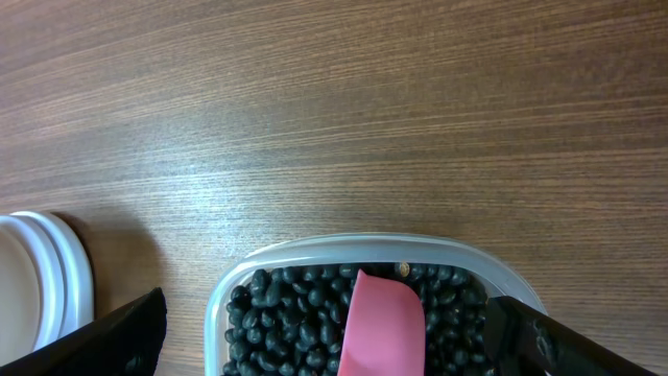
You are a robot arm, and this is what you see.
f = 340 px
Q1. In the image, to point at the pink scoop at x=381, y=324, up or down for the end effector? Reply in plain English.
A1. Go down.

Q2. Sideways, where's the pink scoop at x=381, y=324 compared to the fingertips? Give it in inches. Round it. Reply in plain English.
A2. It's 1 in to the right.

